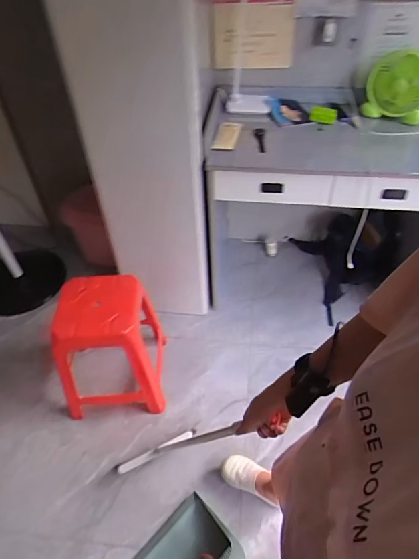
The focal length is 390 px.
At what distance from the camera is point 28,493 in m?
1.278

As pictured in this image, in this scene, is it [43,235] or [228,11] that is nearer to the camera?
[228,11]

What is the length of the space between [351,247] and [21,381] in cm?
138.1

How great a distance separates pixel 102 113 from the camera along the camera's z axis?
153.3 centimetres

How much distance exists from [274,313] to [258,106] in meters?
0.851

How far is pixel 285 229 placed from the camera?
196.8 cm

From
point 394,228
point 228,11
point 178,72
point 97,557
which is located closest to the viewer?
point 97,557

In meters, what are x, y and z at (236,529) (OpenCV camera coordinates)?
(0.081, 0.731, 1.172)

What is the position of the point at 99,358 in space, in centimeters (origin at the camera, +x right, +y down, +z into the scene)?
(-43.7, 31.5, 159.8)

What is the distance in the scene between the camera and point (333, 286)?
1.752 metres

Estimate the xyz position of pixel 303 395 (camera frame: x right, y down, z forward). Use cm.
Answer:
(12.8, 15.7, 53.5)

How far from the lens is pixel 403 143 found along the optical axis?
4.173ft

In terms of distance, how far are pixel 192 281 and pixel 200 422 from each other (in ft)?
2.245

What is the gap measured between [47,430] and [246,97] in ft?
4.553

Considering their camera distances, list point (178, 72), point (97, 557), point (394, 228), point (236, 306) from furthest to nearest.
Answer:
point (236, 306) → point (394, 228) → point (178, 72) → point (97, 557)

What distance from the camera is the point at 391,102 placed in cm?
131.5

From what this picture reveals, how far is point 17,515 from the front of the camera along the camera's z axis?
1.232 m

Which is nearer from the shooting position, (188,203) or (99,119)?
(99,119)

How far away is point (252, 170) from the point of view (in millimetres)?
1218

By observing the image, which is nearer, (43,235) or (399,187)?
(399,187)

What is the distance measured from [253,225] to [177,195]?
422 mm

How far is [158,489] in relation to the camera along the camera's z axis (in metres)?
1.248

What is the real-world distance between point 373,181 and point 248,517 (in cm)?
107.5
